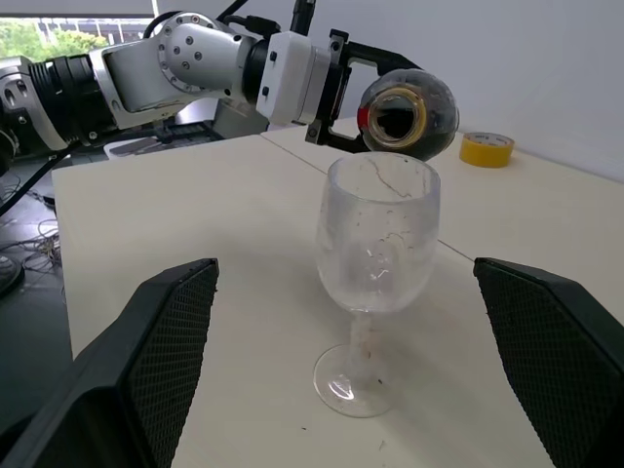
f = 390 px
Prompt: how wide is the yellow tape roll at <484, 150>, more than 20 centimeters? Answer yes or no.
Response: No

